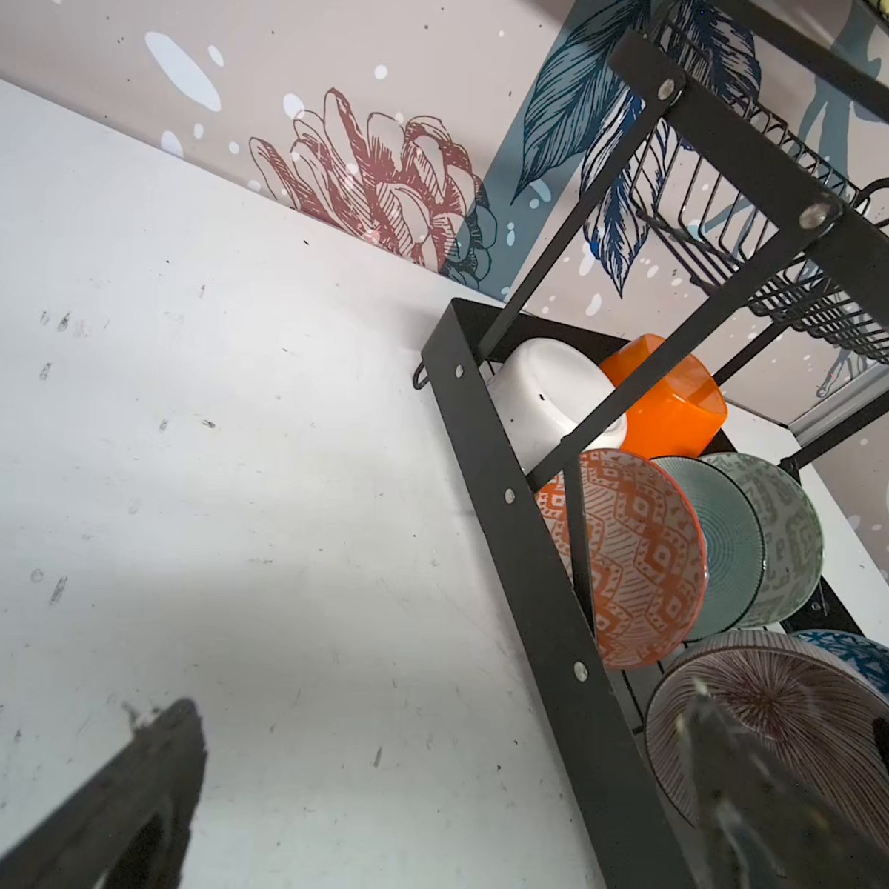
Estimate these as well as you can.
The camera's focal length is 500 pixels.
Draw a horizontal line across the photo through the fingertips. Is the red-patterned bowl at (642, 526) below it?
no

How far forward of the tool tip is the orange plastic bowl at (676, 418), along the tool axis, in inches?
11.0 inches

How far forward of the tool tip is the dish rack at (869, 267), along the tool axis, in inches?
4.3 inches

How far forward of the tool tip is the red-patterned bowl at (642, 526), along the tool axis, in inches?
7.0 inches

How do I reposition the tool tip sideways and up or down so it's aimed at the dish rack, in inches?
right by 5.7 inches and up by 2.3 inches

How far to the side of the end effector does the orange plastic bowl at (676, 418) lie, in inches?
right by 7.2 inches

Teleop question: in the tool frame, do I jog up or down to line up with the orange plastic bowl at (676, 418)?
down

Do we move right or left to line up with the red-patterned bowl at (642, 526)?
right

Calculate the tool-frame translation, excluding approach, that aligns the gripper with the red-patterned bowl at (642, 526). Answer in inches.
right by 4.8 inches and down by 3.6 inches

